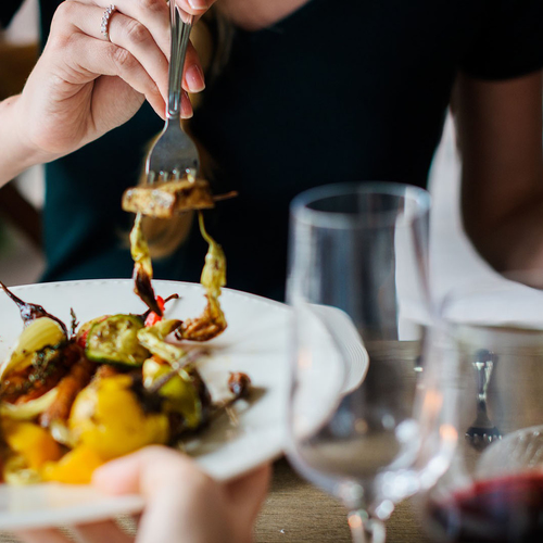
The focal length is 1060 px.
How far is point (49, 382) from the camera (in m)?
0.506
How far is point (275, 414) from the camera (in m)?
0.477
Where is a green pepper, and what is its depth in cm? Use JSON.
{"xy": [176, 392], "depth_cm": 46.3}
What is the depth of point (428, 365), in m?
0.388
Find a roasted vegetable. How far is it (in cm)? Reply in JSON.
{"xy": [213, 292], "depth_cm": 54.5}
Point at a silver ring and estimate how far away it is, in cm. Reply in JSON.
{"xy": [106, 21], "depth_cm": 58.8}
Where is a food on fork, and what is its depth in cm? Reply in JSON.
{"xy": [168, 198], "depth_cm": 48.5}
